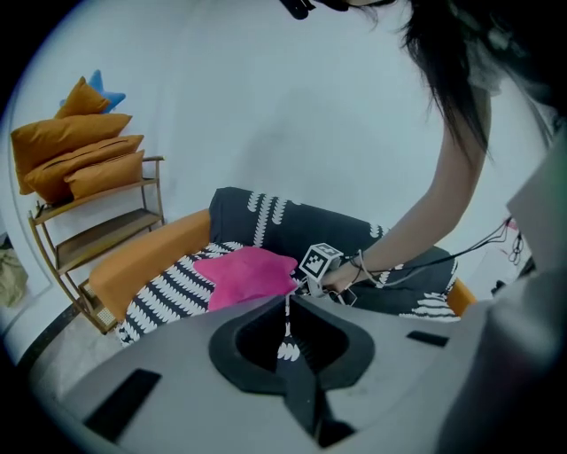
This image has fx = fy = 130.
Relative to the camera, the surface at (192, 136) sits at a depth of 611 mm.
Relative to the camera, the surface at (372, 162) sits at a depth of 511 mm.
Relative to the camera, the surface at (363, 125) sits at a depth of 457 mm.
Relative to the camera, the surface at (400, 286) sits at a depth of 565 mm.
Relative to the camera, the surface at (313, 234) sits at a depth of 606 mm.
Relative to the camera, the surface at (280, 174) sits at a depth of 615 mm.
The straight-line distance between the surface at (192, 136) and the surface at (400, 286) is 1469 mm.
The photo places the surface at (375, 218) at a depth of 597 mm.
